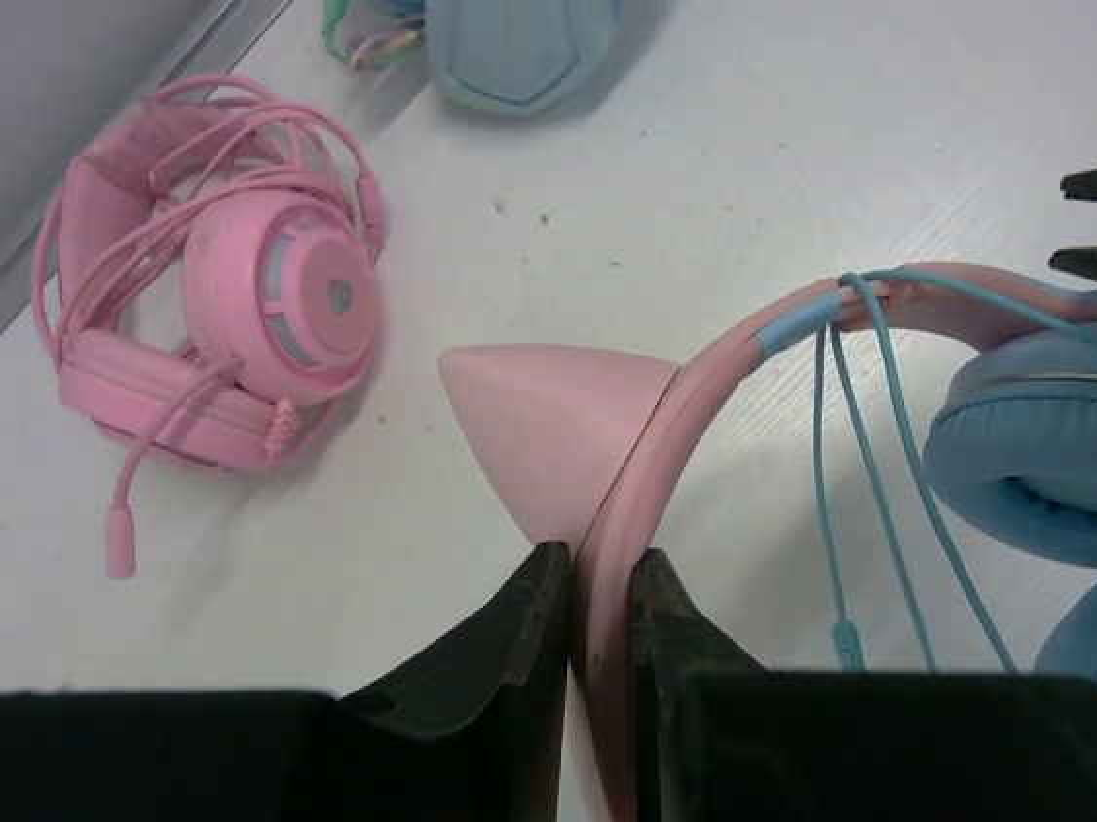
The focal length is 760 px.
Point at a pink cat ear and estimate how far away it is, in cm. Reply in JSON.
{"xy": [552, 417], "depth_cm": 15.4}
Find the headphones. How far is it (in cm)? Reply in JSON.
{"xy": [279, 281], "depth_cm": 33.0}
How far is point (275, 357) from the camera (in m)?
0.333
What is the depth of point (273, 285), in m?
0.328
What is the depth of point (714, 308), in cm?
39.6
